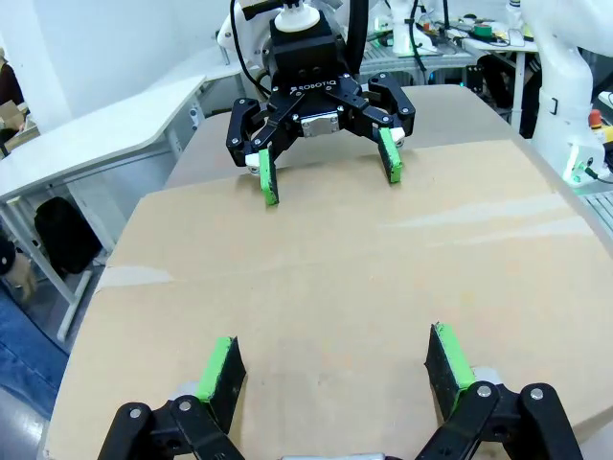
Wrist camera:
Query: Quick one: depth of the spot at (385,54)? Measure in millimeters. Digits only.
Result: 1562
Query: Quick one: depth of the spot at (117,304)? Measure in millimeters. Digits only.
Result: 191
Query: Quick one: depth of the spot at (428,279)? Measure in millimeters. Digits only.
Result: 168
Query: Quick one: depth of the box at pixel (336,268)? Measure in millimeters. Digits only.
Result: 194
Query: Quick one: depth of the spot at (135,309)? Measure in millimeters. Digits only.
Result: 185
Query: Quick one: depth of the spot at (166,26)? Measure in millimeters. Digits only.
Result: 2139
